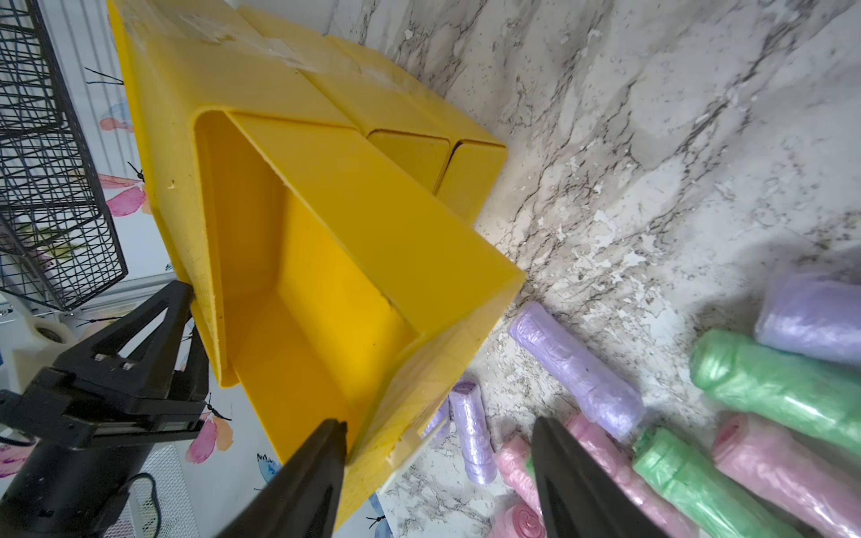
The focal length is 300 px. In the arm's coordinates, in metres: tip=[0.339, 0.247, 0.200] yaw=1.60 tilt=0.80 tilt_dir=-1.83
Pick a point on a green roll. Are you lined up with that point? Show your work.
Green roll: pixel (781, 385)
Spot straight below the gripper: (615, 288)
Error right in the picture ~ 0.088 m
Error up in the picture ~ -0.022 m
Picture right, in the arm's axes = (cos(yaw), sin(yaw)) = (cos(1.60), sin(1.60)) = (-0.029, 1.000)
Picture up, in the arm's axes = (-sin(yaw), cos(yaw)) = (-1.000, -0.029)
Move = error right * picture right + error up * picture up = 0.088 * (-0.029, 1.000) + (-0.022) * (-1.000, -0.029) = (0.019, 0.089) m
Goal = tip + move = (0.339, 0.247) + (0.019, 0.089) = (0.358, 0.336) m
Distance to move = sqrt(0.019**2 + 0.089**2) = 0.091 m
Lined up (within 0.02 m)? 0.091 >= 0.02, so no
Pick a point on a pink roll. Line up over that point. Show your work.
Pink roll: pixel (758, 454)
Spot straight below the gripper: (615, 288)
Error right in the picture ~ 0.088 m
Error up in the picture ~ -0.064 m
Picture right, in the arm's axes = (cos(yaw), sin(yaw)) = (cos(1.60), sin(1.60)) = (-0.029, 1.000)
Picture up, in the arm's axes = (-sin(yaw), cos(yaw)) = (-1.000, -0.029)
Move = error right * picture right + error up * picture up = 0.088 * (-0.029, 1.000) + (-0.064) * (-1.000, -0.029) = (0.061, 0.090) m
Goal = tip + move = (0.339, 0.247) + (0.061, 0.090) = (0.400, 0.337) m
Distance to move = sqrt(0.061**2 + 0.090**2) = 0.109 m
Already lined up (within 0.02 m)? 0.109 >= 0.02, so no
